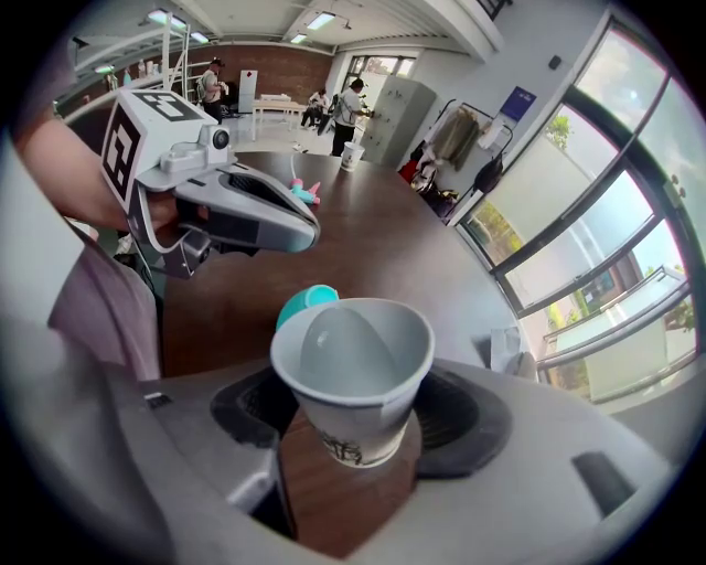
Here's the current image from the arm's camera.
Which sits further from the lens, pixel [244, 259] or pixel [498, 269]?
[A] pixel [244, 259]
[B] pixel [498, 269]
Answer:
B
In this picture, how far from the camera is pixel [265, 313]?
[A] 0.23 metres
[B] 0.46 metres
Answer:
A
I need to know which of pixel [419, 161] and pixel [222, 276] is farther from the camera.
[A] pixel [222, 276]
[B] pixel [419, 161]
Answer:
B
What distance is pixel [478, 198] from the camera at?
[A] 3.08 metres
[B] 1.96 metres
[C] 1.24 metres
[D] 4.86 metres
Answer:
B
Straight-line distance, pixel [498, 269] to pixel [419, 161]?
[A] 1.93 metres
[B] 3.47 metres
Answer:
A
Check whether the distance from the camera to pixel [483, 249] is below 5 metres.
[A] Yes
[B] No
Answer:
A
Estimate the true distance between pixel [478, 198] and pixel [244, 259].
[A] 0.59 metres
[B] 1.29 metres
[C] 0.27 metres
[D] 2.82 metres
Answer:
D
